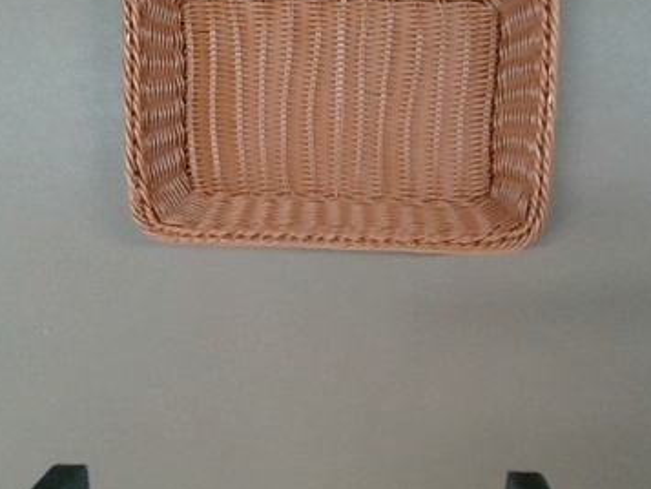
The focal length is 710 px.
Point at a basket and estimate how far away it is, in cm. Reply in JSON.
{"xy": [334, 90], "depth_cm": 62.1}
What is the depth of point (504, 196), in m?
0.614
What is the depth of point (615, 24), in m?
0.613
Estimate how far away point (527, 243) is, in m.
0.581
